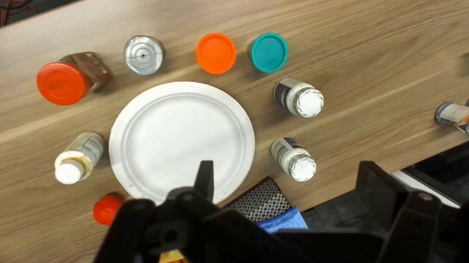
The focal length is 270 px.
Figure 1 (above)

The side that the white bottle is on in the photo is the left.
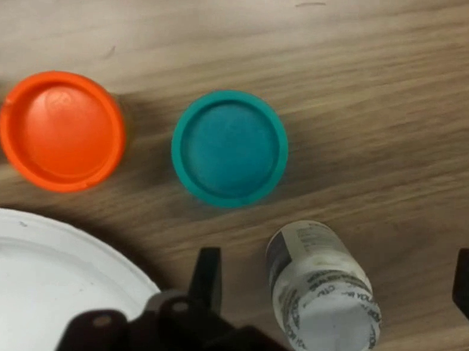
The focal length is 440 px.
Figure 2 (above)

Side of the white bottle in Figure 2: right.
